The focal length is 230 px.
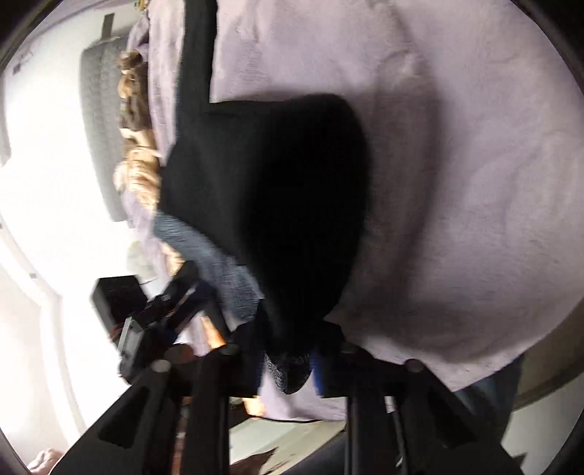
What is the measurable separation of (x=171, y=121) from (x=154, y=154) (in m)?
0.335

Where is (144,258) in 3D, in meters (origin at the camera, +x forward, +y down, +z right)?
(2.027, 0.102, -1.520)

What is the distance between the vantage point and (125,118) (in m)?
0.504

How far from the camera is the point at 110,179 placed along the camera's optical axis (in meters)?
1.352

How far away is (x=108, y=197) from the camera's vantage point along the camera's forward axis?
4.705 feet

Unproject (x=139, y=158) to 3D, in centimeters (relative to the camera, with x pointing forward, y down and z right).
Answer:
(59.8, -30.8, -50.8)

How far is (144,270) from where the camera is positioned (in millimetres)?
2036

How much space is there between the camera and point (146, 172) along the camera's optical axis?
23.64 inches

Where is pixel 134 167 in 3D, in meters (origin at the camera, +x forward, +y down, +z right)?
(0.611, -0.282, -0.536)

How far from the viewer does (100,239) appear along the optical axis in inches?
65.88

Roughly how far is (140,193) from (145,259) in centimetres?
176.0

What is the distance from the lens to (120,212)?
1.603 metres

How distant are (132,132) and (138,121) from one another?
6.4cm

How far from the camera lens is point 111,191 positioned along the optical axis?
1416mm

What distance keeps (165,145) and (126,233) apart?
2.043m

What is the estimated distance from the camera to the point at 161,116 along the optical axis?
327 millimetres
